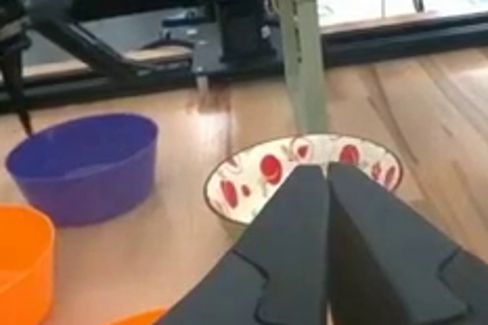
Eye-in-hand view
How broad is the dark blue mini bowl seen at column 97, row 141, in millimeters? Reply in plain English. The real-world width of the dark blue mini bowl seen at column 97, row 141 is close to 99mm.
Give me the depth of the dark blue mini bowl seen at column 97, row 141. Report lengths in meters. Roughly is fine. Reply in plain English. The camera is separated from the dark blue mini bowl seen at column 97, row 141 by 0.57m.
